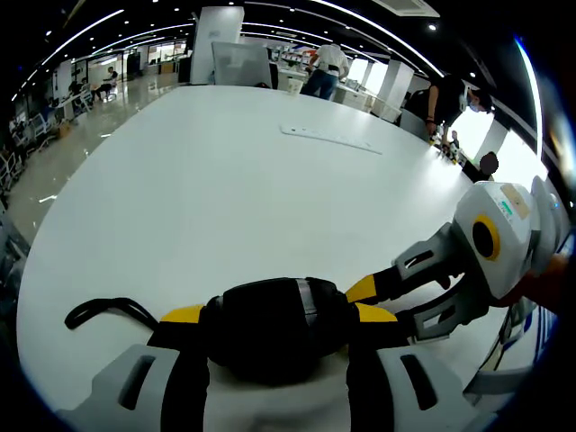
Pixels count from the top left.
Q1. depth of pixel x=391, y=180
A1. 38.8 cm.

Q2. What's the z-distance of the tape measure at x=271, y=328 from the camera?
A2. 7.2 cm.

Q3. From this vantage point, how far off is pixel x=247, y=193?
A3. 25.4 cm.

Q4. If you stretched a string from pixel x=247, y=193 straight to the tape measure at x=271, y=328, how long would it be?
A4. 20.5 cm.

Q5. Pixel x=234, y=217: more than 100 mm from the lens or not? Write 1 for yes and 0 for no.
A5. 1

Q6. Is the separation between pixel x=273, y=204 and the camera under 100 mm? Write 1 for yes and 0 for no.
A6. 0

